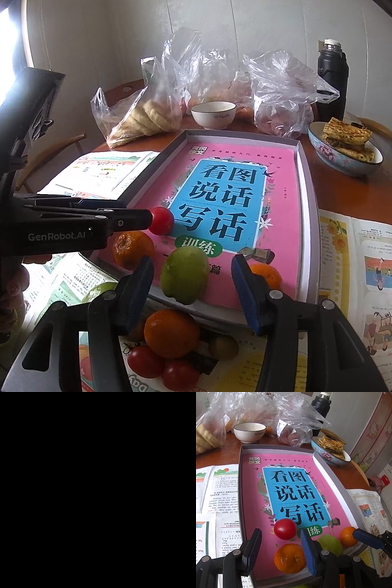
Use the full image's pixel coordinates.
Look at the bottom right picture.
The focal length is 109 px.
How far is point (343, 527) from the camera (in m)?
0.200
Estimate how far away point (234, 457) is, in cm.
26.6
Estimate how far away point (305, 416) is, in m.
0.287
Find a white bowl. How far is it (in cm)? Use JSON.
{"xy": [249, 432], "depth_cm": 27.1}
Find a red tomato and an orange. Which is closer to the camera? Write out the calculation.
Red tomato: at (284, 529), depth ≈ 14.3 cm
Orange: at (289, 558), depth ≈ 11.3 cm
Compare the depths: 11.3 < 14.3
Closer to the camera: orange
